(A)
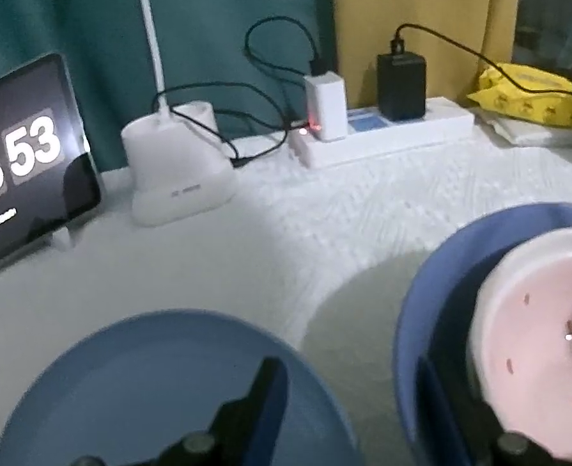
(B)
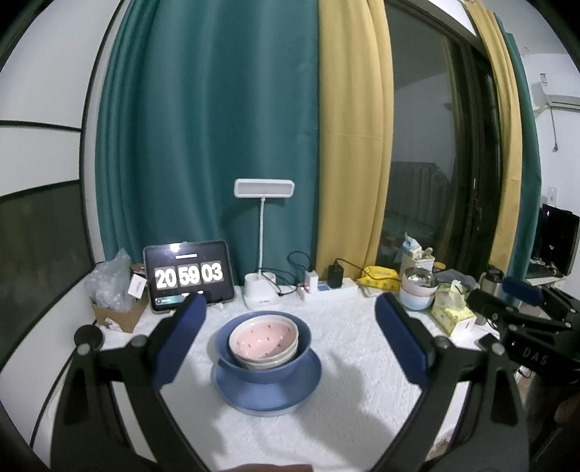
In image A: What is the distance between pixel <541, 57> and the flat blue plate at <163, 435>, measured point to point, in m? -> 0.907 metres.
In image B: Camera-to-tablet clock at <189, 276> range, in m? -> 0.565 metres.
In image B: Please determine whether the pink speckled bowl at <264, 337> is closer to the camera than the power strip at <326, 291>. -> Yes.
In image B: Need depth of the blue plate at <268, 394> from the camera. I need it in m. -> 0.311 metres.
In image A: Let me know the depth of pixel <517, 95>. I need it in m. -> 0.344 metres.
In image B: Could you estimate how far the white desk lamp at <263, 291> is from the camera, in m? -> 0.633 metres.
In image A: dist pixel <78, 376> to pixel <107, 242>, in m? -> 0.165 metres.
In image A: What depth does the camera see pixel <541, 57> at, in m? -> 0.653 metres.
